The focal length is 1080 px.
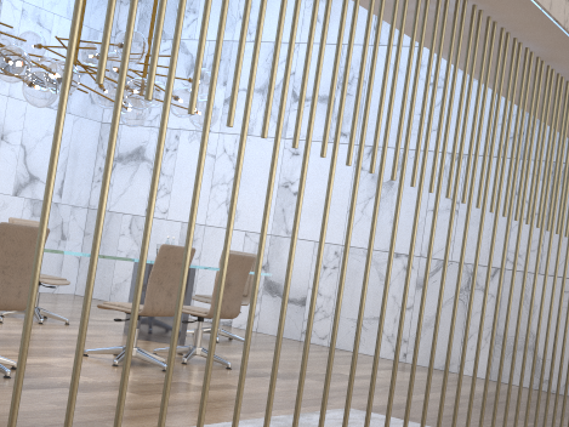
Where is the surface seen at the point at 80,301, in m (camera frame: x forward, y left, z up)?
(14.15, 2.71, -1.17)

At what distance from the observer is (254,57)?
3.67 metres

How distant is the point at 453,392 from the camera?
10.5 metres

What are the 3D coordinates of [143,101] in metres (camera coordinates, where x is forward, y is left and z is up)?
(9.21, 1.22, 0.97)

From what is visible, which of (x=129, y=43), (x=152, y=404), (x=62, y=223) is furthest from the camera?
(x=62, y=223)

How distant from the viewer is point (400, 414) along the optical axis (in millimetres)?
8297

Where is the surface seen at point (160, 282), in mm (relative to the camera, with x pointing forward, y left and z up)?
(8427, 974, -539)

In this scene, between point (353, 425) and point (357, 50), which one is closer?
point (353, 425)

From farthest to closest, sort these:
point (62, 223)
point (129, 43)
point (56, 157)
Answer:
point (62, 223)
point (129, 43)
point (56, 157)

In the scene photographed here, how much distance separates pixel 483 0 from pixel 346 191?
7.84m

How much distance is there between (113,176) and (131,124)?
18.6 feet

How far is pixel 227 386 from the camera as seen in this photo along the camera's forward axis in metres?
8.22

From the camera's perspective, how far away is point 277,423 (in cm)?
673

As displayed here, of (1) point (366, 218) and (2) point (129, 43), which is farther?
(1) point (366, 218)

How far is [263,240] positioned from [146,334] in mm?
6898

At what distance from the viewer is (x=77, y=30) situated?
9.26 feet

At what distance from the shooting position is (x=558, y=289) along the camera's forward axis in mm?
12142

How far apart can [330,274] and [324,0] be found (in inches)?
138

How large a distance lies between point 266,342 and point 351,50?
8489mm

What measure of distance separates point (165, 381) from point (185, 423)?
9.69 ft

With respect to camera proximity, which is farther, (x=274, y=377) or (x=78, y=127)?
(x=78, y=127)

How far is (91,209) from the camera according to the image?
15.2 meters

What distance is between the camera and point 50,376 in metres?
7.20
